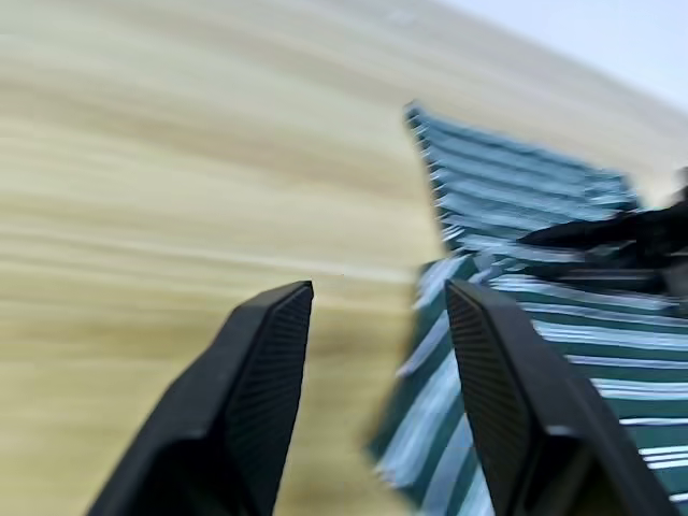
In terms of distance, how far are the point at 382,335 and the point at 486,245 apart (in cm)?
11.3

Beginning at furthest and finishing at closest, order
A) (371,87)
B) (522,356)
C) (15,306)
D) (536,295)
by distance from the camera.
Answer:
(371,87) → (536,295) → (15,306) → (522,356)

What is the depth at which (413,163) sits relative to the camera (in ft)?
0.879

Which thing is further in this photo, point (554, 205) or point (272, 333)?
point (554, 205)

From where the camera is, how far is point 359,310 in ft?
0.595

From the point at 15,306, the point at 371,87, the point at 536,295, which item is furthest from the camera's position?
the point at 371,87

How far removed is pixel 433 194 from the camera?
0.837ft

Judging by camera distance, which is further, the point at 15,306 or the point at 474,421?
the point at 15,306

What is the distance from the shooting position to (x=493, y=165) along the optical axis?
29.9 centimetres

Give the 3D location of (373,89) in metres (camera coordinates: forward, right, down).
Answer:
(0.308, 0.018, -0.175)

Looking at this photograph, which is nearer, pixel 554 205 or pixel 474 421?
pixel 474 421

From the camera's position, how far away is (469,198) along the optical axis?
10.38 inches

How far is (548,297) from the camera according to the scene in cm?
22.7

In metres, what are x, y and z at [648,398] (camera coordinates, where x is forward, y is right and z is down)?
(0.199, 0.182, 0.076)

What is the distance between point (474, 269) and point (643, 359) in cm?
12.8

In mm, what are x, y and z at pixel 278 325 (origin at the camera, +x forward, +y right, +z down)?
(73, -17, 11)

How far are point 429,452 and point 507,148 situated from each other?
0.294 metres

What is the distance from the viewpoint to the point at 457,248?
0.227 m

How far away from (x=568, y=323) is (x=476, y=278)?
0.230 ft

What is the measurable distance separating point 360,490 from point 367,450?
0.048ft

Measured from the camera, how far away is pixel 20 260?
141mm

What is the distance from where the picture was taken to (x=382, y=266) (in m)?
0.203

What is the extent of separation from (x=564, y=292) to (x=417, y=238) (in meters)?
0.114
